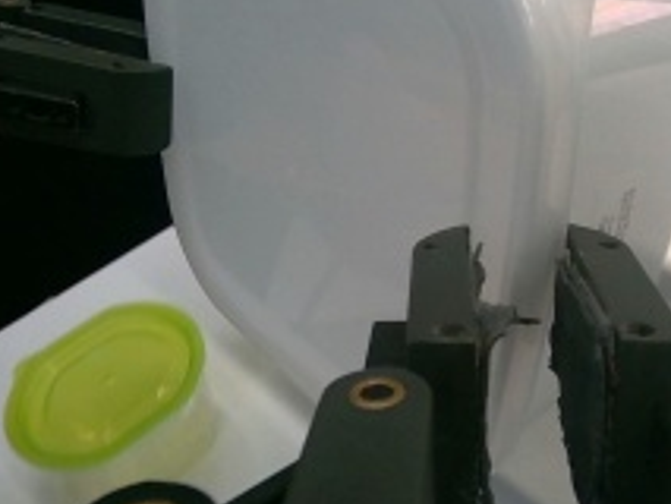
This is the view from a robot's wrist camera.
please estimate depth for the spot at pixel <401, 203>
[A] 9.7 cm [B] 14.2 cm
Answer: [B]
Which is at less depth: the spot at pixel <168, 401> or the spot at pixel <225, 193>?
[A] the spot at pixel <168, 401> [B] the spot at pixel <225, 193>
Answer: [B]
How much greater is the camera distance to the spot at pixel <29, 448> than to the spot at pixel <184, 80>?
[A] 3.2 cm [B] 5.6 cm [C] 17.1 cm [D] 9.8 cm
Answer: [C]
Looking at this photo, what's the depth of the spot at pixel <653, 433>?
[A] 4.1 cm [B] 7.1 cm
Answer: [B]
